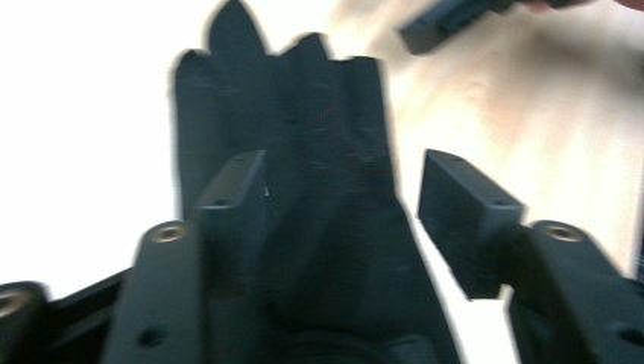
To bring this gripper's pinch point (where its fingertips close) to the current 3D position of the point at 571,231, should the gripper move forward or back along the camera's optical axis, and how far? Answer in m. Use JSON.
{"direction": "back", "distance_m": 0.039}

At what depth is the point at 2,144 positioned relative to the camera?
14.9cm

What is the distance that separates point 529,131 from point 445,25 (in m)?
0.098

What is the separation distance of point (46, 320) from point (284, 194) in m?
0.106

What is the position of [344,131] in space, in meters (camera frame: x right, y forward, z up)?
(0.012, 0.180, 0.028)

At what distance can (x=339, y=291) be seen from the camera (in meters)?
0.136

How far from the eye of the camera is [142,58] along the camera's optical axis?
0.182 meters

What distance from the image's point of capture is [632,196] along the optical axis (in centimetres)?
19.9

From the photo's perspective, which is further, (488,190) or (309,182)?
(309,182)

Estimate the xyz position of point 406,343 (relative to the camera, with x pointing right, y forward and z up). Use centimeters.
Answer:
(3.4, 13.1, -6.5)

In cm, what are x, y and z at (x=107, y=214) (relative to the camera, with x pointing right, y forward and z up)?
(-9.5, 14.4, -1.4)

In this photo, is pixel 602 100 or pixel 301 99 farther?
pixel 602 100

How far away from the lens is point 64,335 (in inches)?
2.43

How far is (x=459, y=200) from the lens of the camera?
3.38 inches

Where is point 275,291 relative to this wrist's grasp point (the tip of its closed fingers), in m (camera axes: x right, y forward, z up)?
(-0.028, 0.019, -0.042)

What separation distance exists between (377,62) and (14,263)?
0.201 meters

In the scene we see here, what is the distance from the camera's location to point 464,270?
8.5 centimetres

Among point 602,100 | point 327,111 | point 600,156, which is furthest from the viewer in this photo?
point 602,100

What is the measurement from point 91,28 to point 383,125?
173mm

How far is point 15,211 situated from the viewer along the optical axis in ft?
0.454

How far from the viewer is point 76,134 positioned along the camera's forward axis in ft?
0.515

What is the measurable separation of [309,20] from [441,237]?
17.8 cm

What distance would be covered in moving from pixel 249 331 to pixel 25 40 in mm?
192

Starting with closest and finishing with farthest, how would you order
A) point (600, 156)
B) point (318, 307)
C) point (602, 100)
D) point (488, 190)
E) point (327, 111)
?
point (488, 190) < point (318, 307) < point (327, 111) < point (600, 156) < point (602, 100)

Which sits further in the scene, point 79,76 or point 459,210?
point 79,76

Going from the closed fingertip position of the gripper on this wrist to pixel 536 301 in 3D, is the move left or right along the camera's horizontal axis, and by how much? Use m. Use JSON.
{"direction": "right", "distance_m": 0.032}

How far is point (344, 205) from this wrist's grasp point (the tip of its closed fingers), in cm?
5.0
